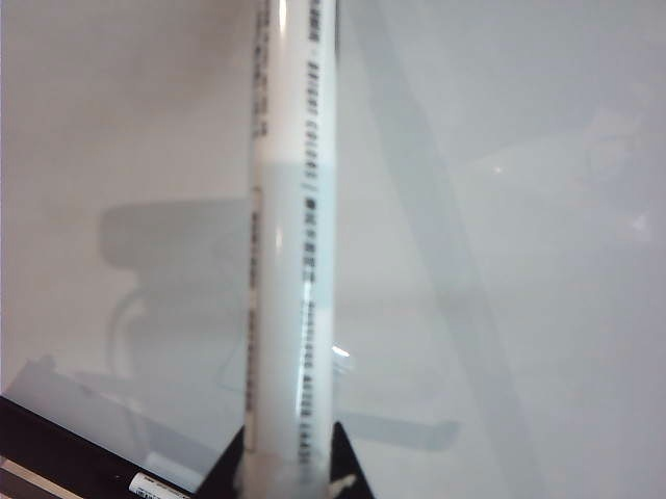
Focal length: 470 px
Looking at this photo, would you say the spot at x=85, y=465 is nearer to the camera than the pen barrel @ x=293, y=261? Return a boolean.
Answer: False
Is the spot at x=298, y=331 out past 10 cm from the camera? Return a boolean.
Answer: False
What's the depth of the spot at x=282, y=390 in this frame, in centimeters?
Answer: ~7.6 cm.
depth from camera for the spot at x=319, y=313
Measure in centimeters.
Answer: ~8.0 cm.
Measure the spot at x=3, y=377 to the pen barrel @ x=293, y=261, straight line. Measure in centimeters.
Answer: ~41.2 cm.
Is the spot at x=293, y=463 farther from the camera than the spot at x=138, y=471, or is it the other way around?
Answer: The spot at x=138, y=471.
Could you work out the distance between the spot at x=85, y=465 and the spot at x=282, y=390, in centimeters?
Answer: ~39.0 cm.
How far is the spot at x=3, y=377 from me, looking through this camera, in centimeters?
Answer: ~38.0 cm.
